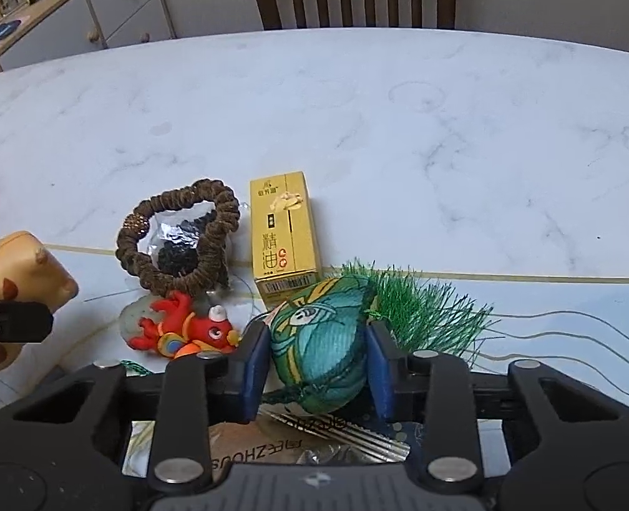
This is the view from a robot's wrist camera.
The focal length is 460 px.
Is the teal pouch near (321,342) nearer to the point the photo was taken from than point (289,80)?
yes
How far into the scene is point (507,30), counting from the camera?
It's about 97.6 cm away.
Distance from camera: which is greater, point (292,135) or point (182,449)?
Point (292,135) is more distant.
